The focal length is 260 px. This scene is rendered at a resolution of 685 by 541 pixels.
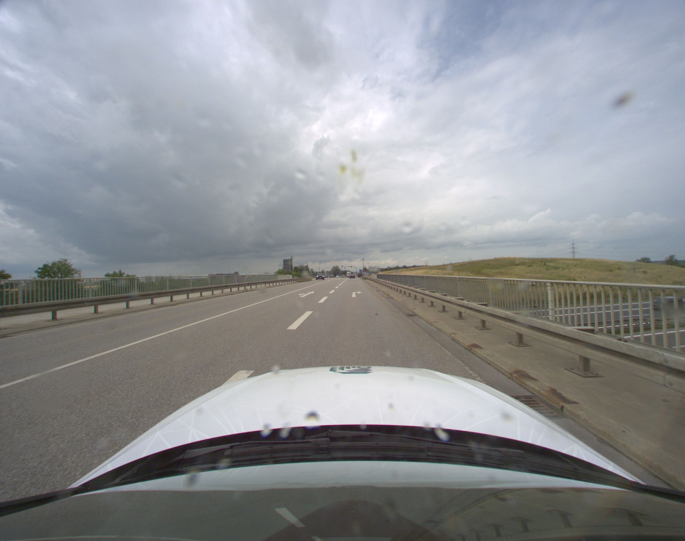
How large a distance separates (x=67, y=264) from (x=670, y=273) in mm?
132183

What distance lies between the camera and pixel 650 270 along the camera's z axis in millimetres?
72621

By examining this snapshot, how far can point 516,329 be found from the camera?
14.0ft

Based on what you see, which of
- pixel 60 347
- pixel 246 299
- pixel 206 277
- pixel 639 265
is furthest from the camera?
pixel 639 265

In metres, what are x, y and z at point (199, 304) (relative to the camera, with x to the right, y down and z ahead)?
(-7.80, 1.84, 13.55)

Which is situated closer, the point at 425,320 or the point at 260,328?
the point at 260,328

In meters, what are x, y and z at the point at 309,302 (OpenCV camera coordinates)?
(-1.97, 1.75, 13.55)

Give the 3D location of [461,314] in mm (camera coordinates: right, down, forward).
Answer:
(3320, 1317, 7464)

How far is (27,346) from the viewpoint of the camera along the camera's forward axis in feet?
18.7

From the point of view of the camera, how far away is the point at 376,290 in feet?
73.6

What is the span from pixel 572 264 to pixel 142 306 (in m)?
105

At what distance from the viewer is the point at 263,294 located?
742 inches

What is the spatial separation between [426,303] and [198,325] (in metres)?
8.72

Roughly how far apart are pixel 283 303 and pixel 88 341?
7.53 metres

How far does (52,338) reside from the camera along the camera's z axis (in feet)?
21.1

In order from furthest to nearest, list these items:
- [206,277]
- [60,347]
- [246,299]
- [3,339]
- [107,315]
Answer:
[206,277] > [246,299] > [107,315] > [3,339] > [60,347]

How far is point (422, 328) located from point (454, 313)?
212cm

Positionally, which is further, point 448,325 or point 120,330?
point 120,330

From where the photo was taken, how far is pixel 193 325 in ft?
25.4

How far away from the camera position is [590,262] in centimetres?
7973

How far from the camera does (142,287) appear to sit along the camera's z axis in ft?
49.4

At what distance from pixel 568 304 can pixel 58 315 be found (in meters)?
14.1

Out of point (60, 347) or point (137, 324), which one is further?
point (137, 324)
